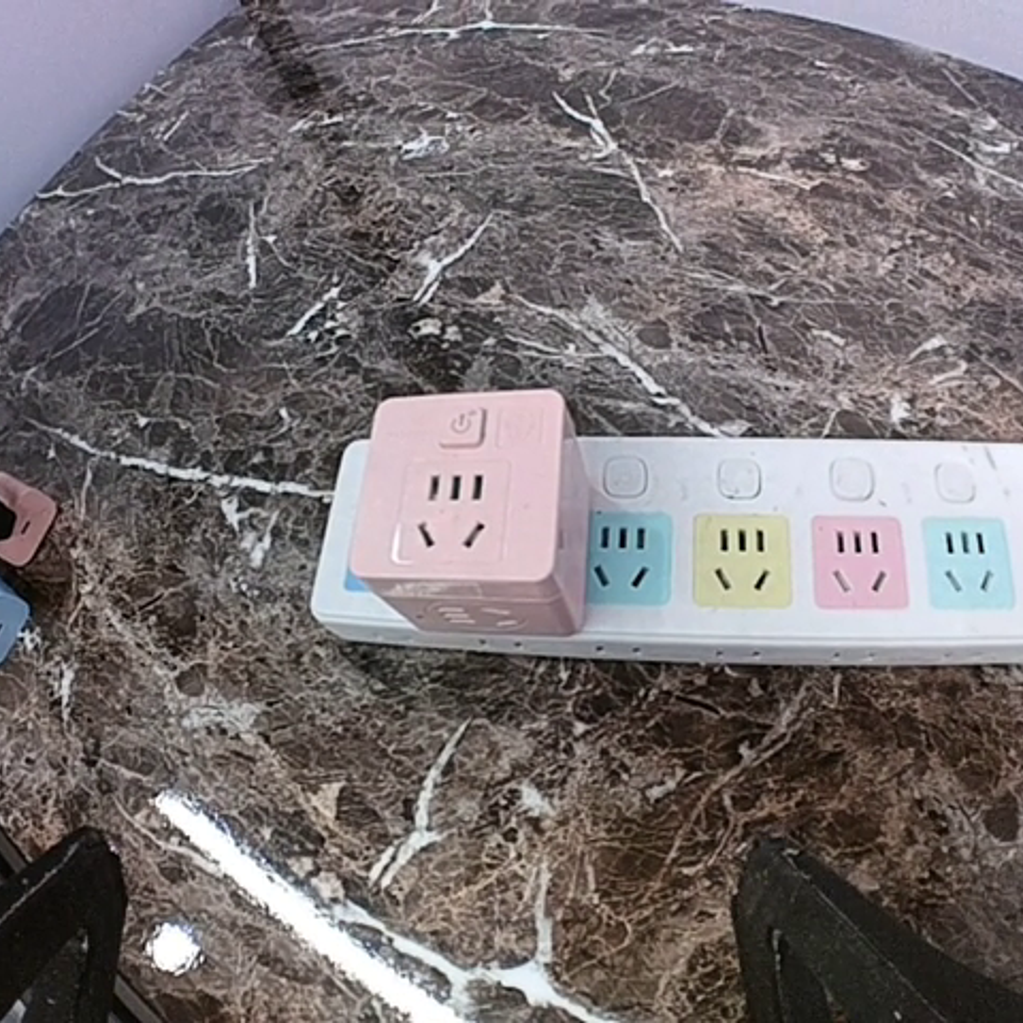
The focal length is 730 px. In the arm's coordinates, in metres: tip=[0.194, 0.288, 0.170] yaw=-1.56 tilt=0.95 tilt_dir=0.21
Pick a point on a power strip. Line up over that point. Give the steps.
Power strip: pixel (740, 553)
Where the gripper would land: (560, 868)
Error right in the picture ~ 0.071 m
Error up in the picture ~ 0.097 m
Picture right, in the arm's axes = (cos(yaw), sin(yaw)) = (cos(-1.56), sin(-1.56)) = (0.011, -1.000)
Picture up, in the arm's axes = (-sin(yaw), cos(yaw)) = (1.000, 0.011)
Move = error right * picture right + error up * picture up = 0.071 * (0.011, -1.000) + 0.097 * (1.000, 0.011) = (0.098, -0.070) m
New position = tip + move = (0.194, 0.288) + (0.098, -0.070) = (0.292, 0.218) m
Distance to move = sqrt(0.098**2 + (-0.070)**2) = 0.120 m
Lined up to begin with (within 0.02 m)? 0.120 >= 0.02, so no
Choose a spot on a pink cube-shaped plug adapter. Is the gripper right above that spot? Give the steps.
Pink cube-shaped plug adapter: pixel (472, 523)
Where the gripper would land: (560, 868)
Error right in the picture ~ -0.009 m
Error up in the picture ~ 0.092 m
Picture right, in the arm's axes = (cos(yaw), sin(yaw)) = (cos(-1.56), sin(-1.56)) = (0.011, -1.000)
Picture up, in the arm's axes = (-sin(yaw), cos(yaw)) = (1.000, 0.011)
Move = error right * picture right + error up * picture up = -0.009 * (0.011, -1.000) + 0.092 * (1.000, 0.011) = (0.092, 0.010) m
New position = tip + move = (0.194, 0.288) + (0.092, 0.010) = (0.286, 0.298) m
Distance to move = sqrt(0.092**2 + 0.010**2) = 0.093 m
Lined up (within 0.02 m)? 0.093 >= 0.02, so no
